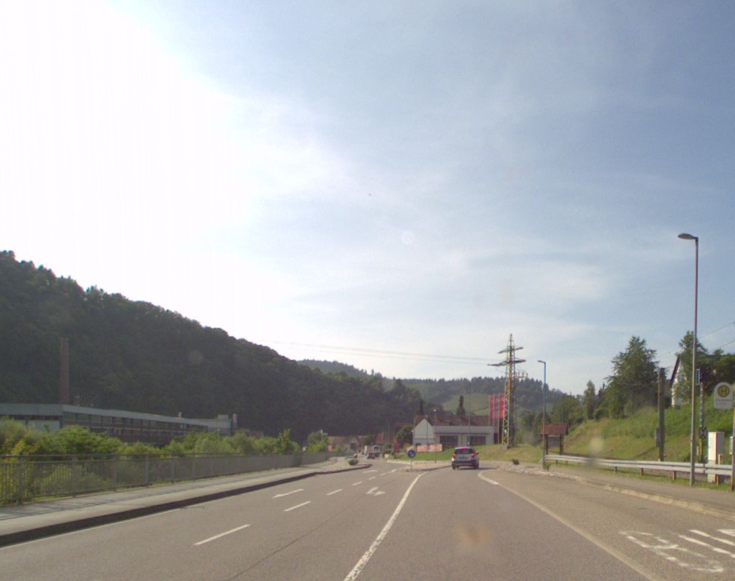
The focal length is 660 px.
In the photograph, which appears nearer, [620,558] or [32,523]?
[620,558]

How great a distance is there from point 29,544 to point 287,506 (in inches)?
265

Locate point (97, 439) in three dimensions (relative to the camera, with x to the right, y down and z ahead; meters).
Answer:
(-30.99, 17.44, 80.12)

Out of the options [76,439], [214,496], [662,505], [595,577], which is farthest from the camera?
[76,439]

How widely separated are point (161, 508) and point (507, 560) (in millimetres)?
12394

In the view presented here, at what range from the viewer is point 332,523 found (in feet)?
42.6

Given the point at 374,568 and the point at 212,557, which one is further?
the point at 212,557

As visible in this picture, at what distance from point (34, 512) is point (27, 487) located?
303 centimetres

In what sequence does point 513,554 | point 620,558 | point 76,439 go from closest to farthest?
point 620,558
point 513,554
point 76,439

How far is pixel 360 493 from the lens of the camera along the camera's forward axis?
2070 cm

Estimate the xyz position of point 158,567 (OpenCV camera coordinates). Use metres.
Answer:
(-2.76, 3.60, 8.58)

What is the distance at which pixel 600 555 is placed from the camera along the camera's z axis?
8039 mm

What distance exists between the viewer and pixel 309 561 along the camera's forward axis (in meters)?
8.58

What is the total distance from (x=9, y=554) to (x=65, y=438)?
73.2 m

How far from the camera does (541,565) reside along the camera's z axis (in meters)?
7.62

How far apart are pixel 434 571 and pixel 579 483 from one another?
58.3 feet

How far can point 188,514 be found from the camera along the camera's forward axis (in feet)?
52.2

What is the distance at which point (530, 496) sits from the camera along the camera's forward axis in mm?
17741

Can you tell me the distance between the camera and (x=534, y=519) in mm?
12475

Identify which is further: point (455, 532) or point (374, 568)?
point (455, 532)

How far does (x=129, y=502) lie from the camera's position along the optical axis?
17.6 metres

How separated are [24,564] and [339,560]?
14.5 feet

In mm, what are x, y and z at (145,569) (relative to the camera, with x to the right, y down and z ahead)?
(-2878, 3579, 8491)
